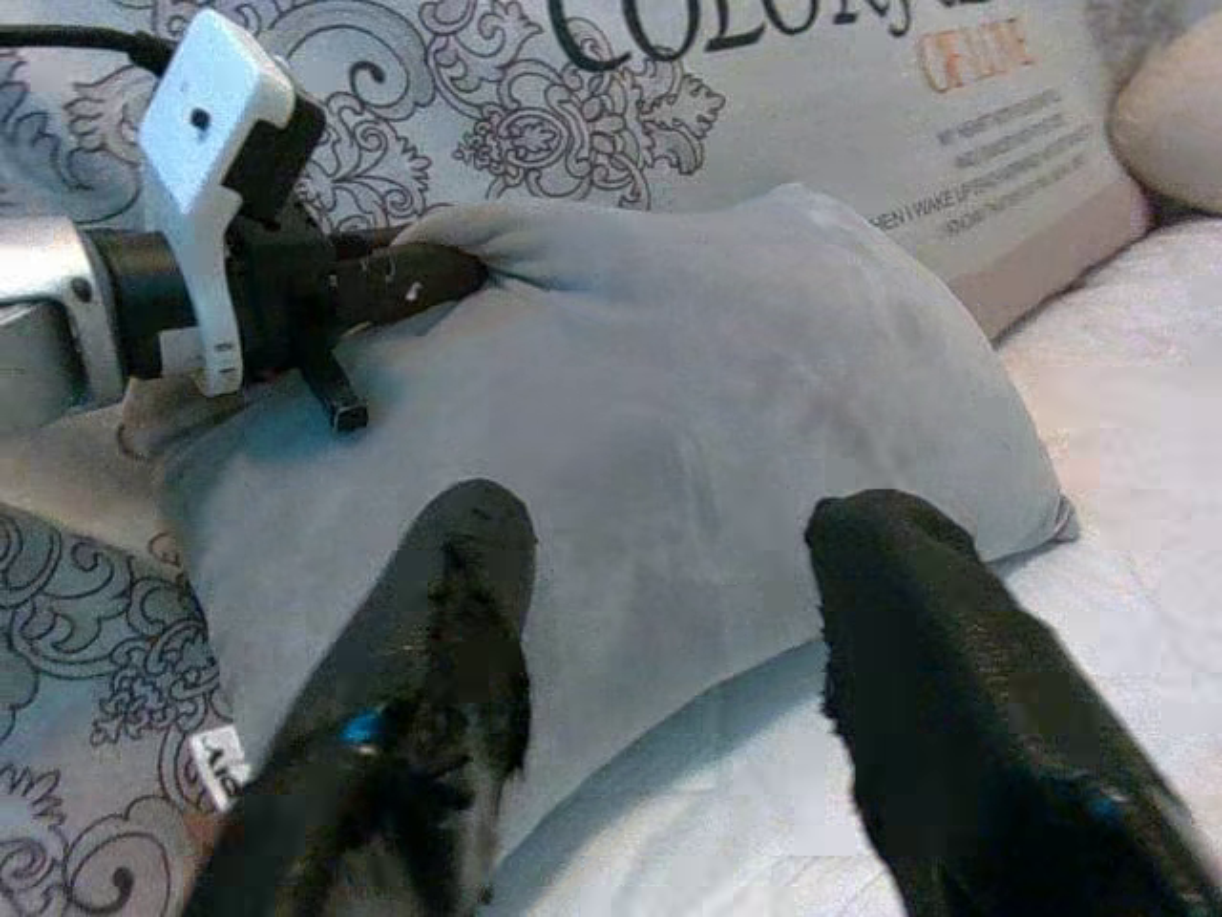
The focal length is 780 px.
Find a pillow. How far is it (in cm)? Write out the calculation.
Pixel: (673, 381)
Opposite edges: (432, 216), (699, 692)
Size in the image = √((699 − 432)² + (692 − 216)²) = 546 px
True size ≈ 21.2 cm
Distance from the camera = focal length × true size ÷ size in the image = 780 × 21.2 ÷ 546 = 30.3 cm
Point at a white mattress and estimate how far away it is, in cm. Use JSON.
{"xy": [722, 816], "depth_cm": 28.8}
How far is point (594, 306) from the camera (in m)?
0.30
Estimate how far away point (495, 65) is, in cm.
37.5
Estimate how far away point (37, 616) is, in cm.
26.9
